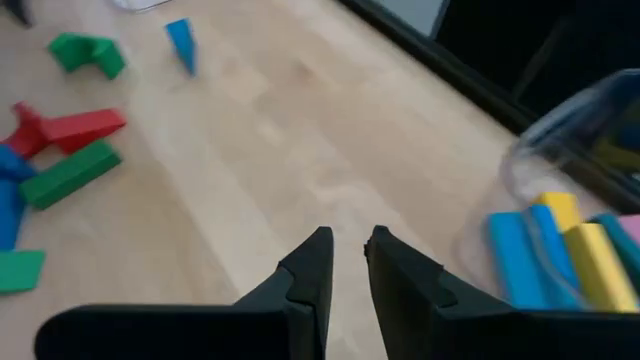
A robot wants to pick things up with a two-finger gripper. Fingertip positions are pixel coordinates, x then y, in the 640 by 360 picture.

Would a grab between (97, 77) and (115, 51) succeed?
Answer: Yes

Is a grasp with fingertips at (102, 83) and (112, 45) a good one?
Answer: Yes

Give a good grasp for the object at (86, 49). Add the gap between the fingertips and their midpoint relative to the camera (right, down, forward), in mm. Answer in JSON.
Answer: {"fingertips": [[99, 80], [123, 49]], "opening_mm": 52, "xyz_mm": [-231, -128, 352]}

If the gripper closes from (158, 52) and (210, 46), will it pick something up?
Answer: Yes

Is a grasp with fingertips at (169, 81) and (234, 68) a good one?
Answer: No

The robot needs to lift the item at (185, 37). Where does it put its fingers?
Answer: [[163, 53], [205, 48]]

